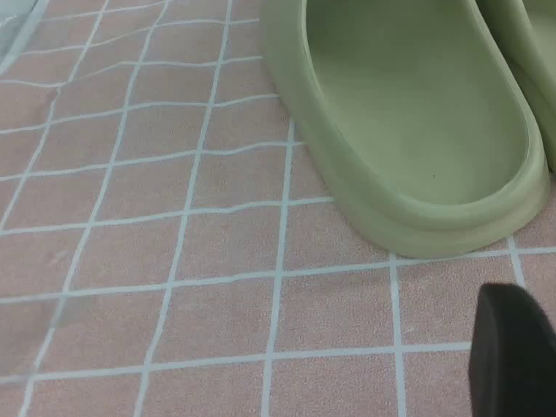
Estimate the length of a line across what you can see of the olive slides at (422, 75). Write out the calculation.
Physical size: about 9.6 cm
Opposite edges: (298, 131), (495, 44)
Apparent size = sqrt((495 - 298)^2 + (131 - 44)^2) = 215 px
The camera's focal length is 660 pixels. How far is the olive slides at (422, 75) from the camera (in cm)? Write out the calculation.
Distance = focal length * physical size / apparent size = 660 * 9.6 / 215 = 29.5 cm
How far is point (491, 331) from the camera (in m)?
0.10
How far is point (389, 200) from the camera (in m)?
0.26
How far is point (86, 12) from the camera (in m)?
0.48
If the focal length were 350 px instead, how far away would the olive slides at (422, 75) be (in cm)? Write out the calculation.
Distance = focal length * physical size / apparent size = 350 * 9.6 / 215 = 15.6 cm
